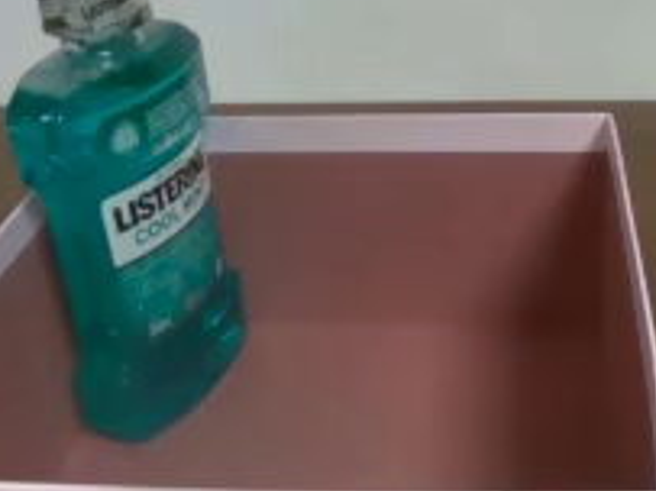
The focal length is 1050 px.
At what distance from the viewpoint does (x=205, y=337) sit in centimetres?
38.8

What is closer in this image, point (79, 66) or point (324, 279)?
point (79, 66)

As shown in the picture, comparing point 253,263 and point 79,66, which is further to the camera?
point 253,263

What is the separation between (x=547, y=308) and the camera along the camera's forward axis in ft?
1.347

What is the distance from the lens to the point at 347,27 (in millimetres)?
622

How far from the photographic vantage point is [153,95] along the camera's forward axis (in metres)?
0.332

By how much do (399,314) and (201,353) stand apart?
0.084m

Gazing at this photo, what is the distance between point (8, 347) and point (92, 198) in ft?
0.173

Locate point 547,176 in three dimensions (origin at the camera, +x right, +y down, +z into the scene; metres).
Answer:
(0.081, -0.026, 0.379)

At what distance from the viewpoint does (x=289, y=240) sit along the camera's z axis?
1.363ft

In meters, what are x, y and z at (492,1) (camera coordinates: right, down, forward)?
(0.097, -0.142, 0.599)

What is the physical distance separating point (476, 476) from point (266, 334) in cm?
11.8

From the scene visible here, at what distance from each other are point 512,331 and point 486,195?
0.062m

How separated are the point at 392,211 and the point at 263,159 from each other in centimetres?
5.2

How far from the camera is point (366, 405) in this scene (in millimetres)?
389

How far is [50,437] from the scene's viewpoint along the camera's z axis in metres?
0.369

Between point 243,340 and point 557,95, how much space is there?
0.945ft

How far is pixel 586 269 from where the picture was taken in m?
0.396

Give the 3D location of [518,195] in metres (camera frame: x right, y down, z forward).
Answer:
(0.072, -0.019, 0.386)

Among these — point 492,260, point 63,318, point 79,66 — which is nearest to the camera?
point 79,66

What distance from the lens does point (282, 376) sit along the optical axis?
0.410m

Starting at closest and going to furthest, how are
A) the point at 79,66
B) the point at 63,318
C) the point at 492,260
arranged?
the point at 79,66, the point at 63,318, the point at 492,260

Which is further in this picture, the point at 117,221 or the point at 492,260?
the point at 492,260
